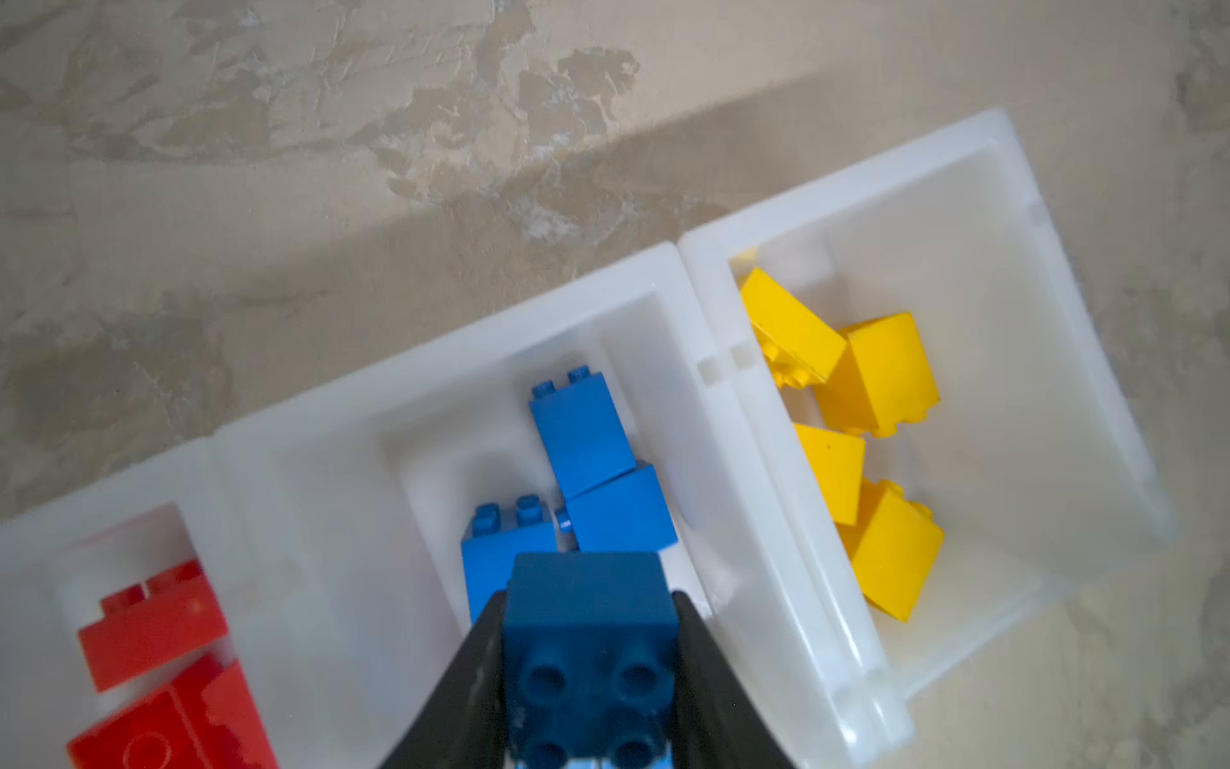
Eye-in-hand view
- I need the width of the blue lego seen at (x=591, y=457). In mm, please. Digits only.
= 31
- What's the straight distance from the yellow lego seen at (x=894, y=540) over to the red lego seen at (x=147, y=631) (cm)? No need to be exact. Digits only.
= 26
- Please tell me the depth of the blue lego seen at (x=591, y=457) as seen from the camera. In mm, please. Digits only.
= 170
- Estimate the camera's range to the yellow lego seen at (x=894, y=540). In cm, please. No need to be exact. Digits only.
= 17
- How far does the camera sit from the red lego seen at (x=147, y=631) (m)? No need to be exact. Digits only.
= 0.13
